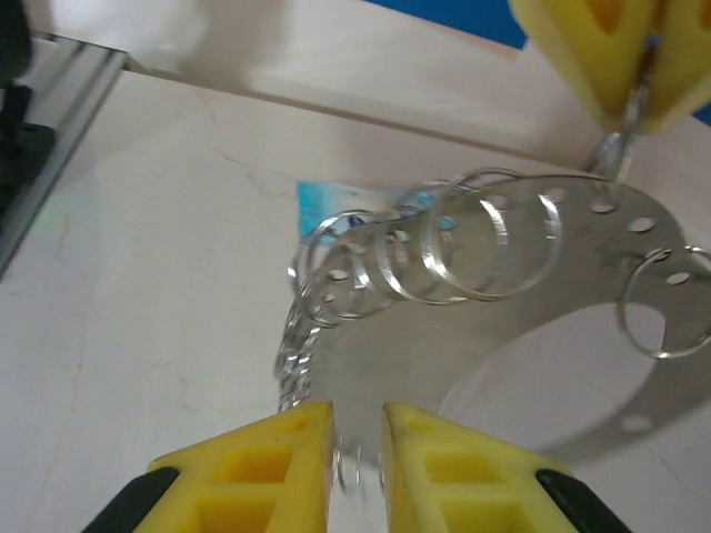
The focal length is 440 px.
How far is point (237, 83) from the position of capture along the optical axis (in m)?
0.557

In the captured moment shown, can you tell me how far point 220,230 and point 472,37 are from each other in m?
0.445

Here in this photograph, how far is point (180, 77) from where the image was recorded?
0.539 m

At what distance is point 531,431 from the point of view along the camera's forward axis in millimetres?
279

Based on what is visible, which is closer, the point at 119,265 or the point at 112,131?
the point at 119,265

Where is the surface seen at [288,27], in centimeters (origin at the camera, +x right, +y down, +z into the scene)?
(-7.8, -28.8, 52.2)

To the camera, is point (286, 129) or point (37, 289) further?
point (286, 129)

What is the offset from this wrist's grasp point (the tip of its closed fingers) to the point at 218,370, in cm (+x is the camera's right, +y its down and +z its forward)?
(-7.7, 2.5, 15.1)

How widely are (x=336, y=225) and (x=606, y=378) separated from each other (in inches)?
9.67

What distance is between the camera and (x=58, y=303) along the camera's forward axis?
0.245 metres

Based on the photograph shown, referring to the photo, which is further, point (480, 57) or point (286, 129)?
point (480, 57)

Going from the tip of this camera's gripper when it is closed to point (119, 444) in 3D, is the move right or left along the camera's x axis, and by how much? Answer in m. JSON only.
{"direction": "left", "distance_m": 0.110}

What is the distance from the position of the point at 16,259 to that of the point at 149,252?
0.073 metres

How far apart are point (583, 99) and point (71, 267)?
0.955ft

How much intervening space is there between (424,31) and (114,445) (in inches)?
22.02

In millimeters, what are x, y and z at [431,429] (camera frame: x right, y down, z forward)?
(14, 29, 77)

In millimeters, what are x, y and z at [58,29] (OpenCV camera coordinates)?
(-331, -266, 485)

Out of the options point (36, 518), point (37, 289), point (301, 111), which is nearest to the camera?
point (36, 518)

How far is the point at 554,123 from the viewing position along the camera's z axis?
683mm

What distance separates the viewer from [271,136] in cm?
46.7

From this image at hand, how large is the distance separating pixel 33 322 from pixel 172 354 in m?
0.074

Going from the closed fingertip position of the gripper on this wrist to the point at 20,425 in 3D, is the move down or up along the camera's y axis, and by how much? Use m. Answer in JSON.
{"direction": "down", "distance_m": 0.038}

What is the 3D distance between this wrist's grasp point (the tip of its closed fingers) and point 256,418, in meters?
0.154

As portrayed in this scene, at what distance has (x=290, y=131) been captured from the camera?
0.487 meters

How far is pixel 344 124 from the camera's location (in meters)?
0.544

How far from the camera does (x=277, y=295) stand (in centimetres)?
30.0

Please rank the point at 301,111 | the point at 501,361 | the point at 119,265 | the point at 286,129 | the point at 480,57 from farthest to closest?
the point at 480,57 → the point at 301,111 → the point at 286,129 → the point at 501,361 → the point at 119,265
